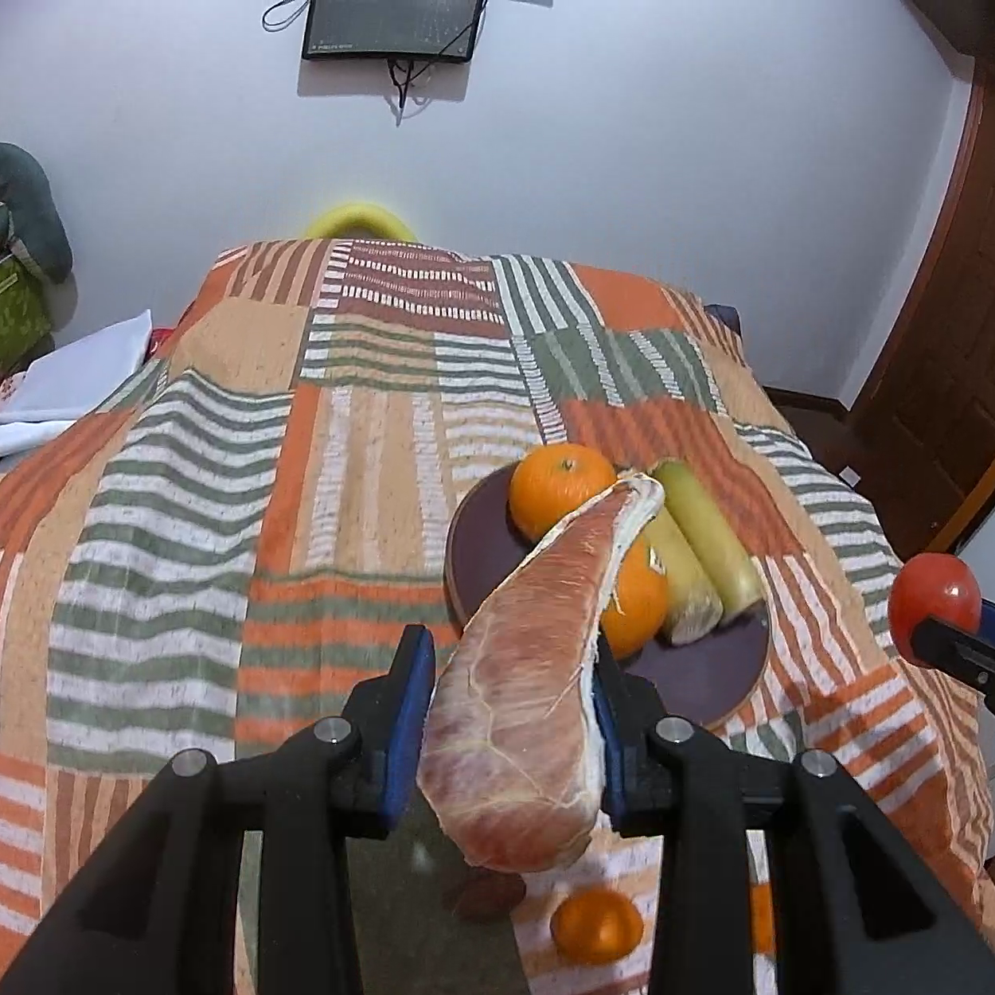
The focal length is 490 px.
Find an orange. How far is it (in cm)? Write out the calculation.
Position in the image: (555, 479)
Edges: (510, 514), (594, 450)
Span in pixels = sqrt((594 - 510)**2 + (514 - 450)**2) = 106 px
Physical span ~ 6.0 cm
Depth = focal length * physical span / span in pixels = 490 * 6.0 / 106 = 27.7 cm
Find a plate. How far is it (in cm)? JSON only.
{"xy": [705, 676], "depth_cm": 23.7}
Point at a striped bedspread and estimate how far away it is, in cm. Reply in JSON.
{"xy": [224, 551], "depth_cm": 23.6}
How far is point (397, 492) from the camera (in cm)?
30.0
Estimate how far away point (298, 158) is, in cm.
90.2
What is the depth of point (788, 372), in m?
1.761
